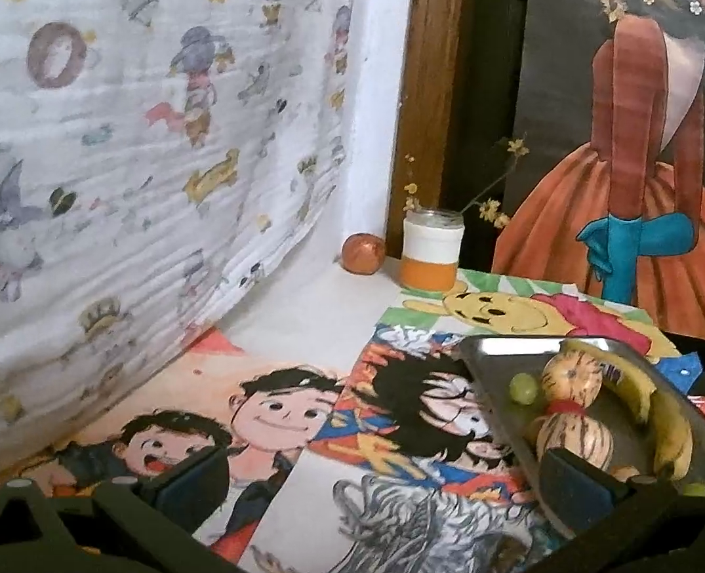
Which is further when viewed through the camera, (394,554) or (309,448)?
(309,448)

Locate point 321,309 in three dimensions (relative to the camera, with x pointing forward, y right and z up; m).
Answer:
(0.565, -0.036, -0.026)

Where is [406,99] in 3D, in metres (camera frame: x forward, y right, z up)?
(0.705, 0.079, 0.287)

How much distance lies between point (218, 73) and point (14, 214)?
188 mm

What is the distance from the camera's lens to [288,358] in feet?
1.429

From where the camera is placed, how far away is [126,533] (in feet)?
0.229

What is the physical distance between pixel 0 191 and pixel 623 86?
0.970 metres

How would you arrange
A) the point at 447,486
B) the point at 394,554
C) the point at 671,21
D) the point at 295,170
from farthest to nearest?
the point at 671,21 > the point at 295,170 > the point at 447,486 > the point at 394,554

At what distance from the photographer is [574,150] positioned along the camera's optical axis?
84.4 cm

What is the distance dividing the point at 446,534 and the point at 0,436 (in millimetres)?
247

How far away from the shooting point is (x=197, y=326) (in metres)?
0.380

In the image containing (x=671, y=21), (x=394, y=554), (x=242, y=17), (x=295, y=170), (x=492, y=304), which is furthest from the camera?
(x=671, y=21)

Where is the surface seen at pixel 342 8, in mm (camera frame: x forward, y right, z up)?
(514, -16, 333)

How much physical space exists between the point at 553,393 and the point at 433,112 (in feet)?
1.597

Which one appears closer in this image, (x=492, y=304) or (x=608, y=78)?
(x=492, y=304)

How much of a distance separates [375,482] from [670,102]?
914mm

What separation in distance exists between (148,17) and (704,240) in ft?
3.305

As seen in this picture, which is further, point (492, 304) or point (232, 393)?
point (492, 304)

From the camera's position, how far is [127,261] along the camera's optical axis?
0.279 m

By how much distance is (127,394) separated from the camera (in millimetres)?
321

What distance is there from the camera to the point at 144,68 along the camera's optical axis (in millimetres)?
252

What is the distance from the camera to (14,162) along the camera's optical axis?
18.6 cm

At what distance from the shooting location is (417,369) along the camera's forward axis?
435mm
